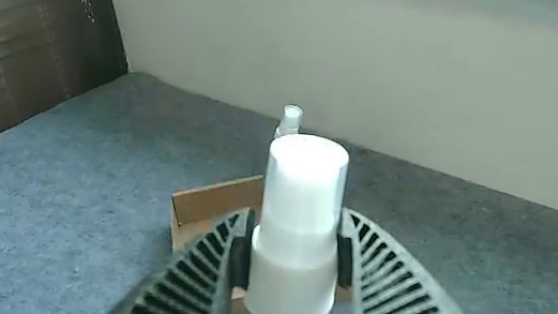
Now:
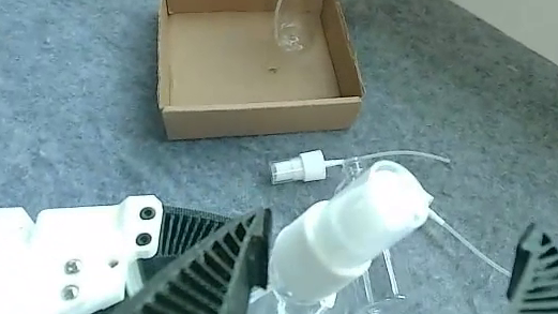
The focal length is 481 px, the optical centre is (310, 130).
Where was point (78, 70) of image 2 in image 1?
[104, 290]
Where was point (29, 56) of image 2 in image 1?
[61, 287]
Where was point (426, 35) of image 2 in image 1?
[403, 197]
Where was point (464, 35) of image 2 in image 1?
[435, 190]
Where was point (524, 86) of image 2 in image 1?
[499, 223]
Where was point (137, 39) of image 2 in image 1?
[153, 252]
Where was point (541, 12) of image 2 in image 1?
[491, 158]
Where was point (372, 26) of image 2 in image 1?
[354, 198]
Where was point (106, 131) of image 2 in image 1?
out of view
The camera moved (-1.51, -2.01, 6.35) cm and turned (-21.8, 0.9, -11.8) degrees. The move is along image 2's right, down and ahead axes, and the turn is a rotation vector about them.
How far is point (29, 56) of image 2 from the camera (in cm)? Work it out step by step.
In image 1: (61, 287)
Lens distortion: small
Without the rotation = (61, 287) rotated by (21.8, -0.9, 11.8) degrees = (51, 47)
Disparity in x = 51 - 29 = 22 px
Pixels from centre = 51 - 310 = -259 px
Depth = (focal length * move right - pixels from centre * move ahead) / disparity = (481 * (-1.51) - (-259) * 6.35) / 22 = (-726.31 - (-1644.65)) / 22 = 918.34 / 22 = 41.7 cm
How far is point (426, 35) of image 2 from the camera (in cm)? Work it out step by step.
In image 1: (403, 197)
Lens distortion: small
Without the rotation = (403, 197) rotated by (21.8, -0.9, 11.8) degrees = (400, 30)
Disparity in x = 400 - 426 = -26 px
Pixels from centre = 400 - 310 = 90 px
Depth = (focal length * move right - pixels from centre * move ahead) / disparity = (481 * (-1.51) - 90 * 6.35) / (-26) = (-726.31 - 571.5) / (-26) = -1297.81 / (-26) = 49.9 cm
